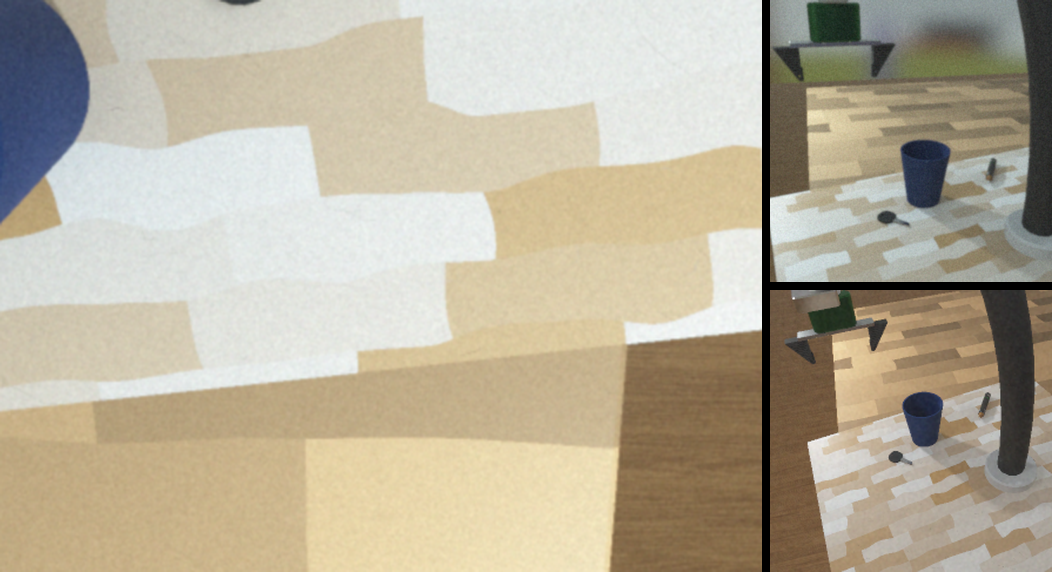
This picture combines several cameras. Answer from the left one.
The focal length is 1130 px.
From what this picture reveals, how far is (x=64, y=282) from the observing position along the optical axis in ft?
1.089

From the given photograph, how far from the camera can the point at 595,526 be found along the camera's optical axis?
342 mm

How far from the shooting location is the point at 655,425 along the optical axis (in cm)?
130.4

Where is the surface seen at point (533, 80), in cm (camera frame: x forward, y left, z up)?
(30.5, -4.1, 5.6)

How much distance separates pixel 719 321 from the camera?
0.320m

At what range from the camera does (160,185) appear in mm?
322

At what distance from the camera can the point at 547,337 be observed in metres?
0.325

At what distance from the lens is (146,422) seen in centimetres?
34.3

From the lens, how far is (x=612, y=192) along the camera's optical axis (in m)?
0.312

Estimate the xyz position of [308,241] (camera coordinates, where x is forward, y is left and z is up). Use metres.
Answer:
(0.323, 0.020, 0.013)

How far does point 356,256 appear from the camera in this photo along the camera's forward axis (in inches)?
12.72
